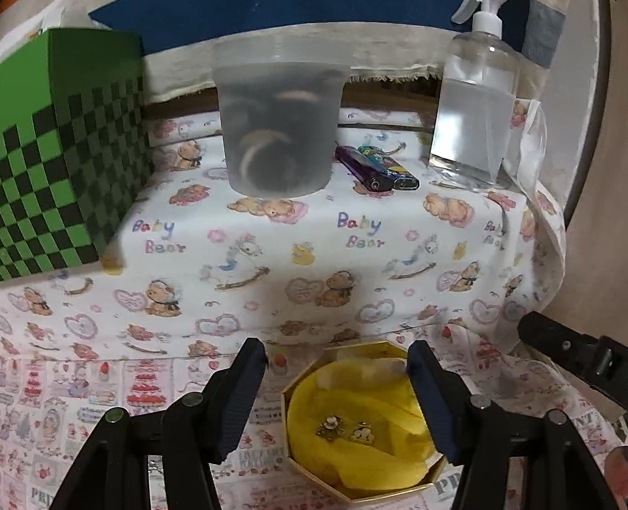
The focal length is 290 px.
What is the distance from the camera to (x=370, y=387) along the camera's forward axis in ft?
0.657

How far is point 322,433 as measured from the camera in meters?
0.172

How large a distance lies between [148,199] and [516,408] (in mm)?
380

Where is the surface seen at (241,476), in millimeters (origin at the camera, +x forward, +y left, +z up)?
(156, 57, -159)

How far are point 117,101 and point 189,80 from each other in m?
0.071

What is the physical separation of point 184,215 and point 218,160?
9.3cm

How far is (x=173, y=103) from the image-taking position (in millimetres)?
207

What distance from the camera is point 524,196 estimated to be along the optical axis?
0.693ft

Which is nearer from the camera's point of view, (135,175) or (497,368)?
(135,175)

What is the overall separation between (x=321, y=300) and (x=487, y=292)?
16.9 centimetres

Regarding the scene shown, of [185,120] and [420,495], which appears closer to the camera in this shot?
[420,495]

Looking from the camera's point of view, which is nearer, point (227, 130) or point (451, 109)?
point (227, 130)

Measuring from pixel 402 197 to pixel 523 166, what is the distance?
14.5 centimetres

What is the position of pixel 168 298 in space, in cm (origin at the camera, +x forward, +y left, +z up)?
(18.5, 10.6, -3.0)

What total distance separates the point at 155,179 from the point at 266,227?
0.128 metres

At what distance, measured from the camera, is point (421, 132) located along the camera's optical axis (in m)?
0.276

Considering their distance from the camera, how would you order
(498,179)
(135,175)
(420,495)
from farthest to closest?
(498,179) > (135,175) > (420,495)

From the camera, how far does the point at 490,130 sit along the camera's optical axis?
0.209 m

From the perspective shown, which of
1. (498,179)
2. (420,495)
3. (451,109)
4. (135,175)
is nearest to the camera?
(420,495)

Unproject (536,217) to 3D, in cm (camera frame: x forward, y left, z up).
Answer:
(21.4, -21.7, 4.1)

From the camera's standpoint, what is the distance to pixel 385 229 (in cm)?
19.0

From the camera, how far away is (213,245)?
0.559ft

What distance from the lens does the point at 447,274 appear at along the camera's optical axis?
235 mm
